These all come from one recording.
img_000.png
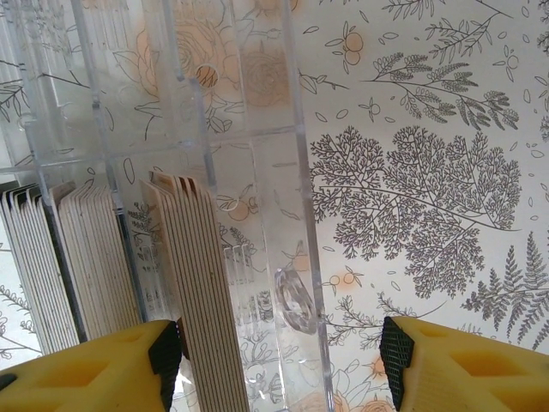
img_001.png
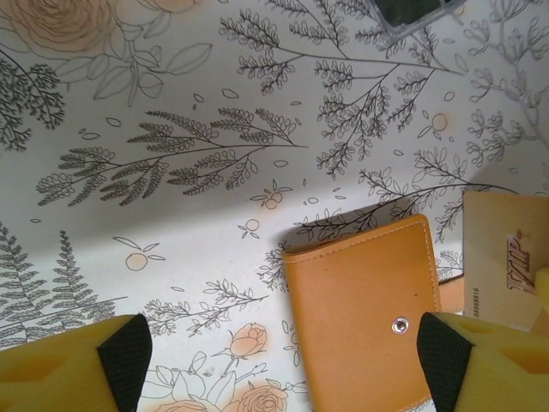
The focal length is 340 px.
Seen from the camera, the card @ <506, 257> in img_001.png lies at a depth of 0.166 m.
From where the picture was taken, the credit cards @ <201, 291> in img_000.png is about 0.077 m away.
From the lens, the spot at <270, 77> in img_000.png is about 0.167 m away.
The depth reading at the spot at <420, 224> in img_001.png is 0.164 m.
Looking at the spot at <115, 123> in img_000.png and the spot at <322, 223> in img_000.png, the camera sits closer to the spot at <115, 123> in img_000.png.
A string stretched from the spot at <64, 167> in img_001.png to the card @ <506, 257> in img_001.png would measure 0.206 m.
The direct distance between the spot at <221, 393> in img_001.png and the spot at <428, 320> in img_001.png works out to 0.119 m.
